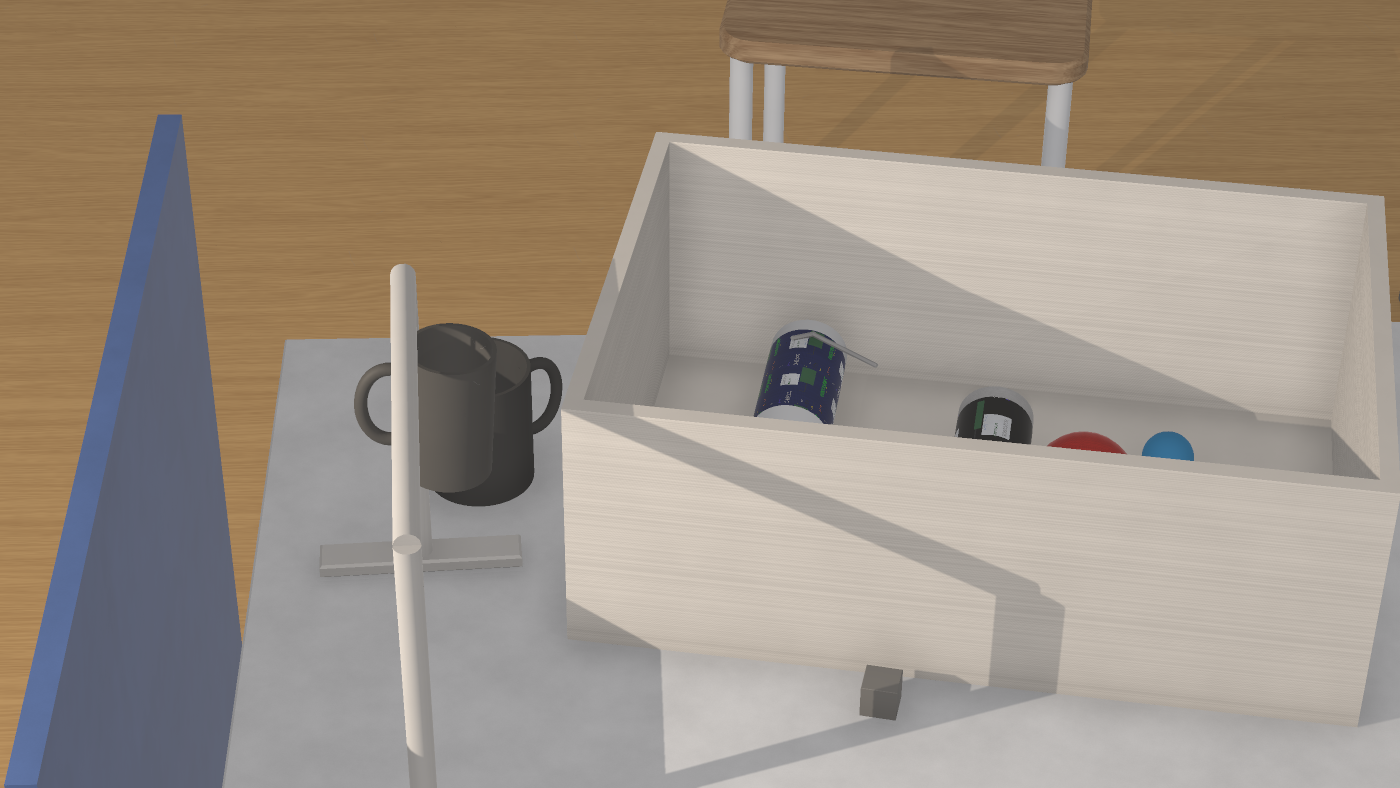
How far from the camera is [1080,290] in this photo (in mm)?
2423

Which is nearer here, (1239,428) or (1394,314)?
(1239,428)

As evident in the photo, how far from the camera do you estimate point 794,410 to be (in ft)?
7.720

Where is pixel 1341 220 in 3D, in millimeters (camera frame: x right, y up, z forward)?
(522, 141, 2344)

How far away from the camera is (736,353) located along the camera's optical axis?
2.518 metres

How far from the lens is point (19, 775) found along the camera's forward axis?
69.90 inches

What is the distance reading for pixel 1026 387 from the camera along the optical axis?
2.490 metres

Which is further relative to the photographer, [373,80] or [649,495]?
[373,80]

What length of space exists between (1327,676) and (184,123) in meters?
2.434

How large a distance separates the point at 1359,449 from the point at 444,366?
2.289ft

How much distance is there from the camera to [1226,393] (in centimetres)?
246.0

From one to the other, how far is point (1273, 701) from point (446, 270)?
1.904 meters

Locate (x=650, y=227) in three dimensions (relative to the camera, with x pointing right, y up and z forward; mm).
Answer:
(-40, 135, 2346)

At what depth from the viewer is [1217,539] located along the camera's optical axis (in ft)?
6.788

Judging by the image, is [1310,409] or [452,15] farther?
[452,15]

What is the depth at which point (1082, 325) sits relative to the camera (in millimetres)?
2443

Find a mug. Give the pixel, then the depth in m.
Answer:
(446, 406), 2.087 m

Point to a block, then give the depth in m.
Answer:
(881,692), 2.138 m

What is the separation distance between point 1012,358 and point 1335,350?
0.271 meters
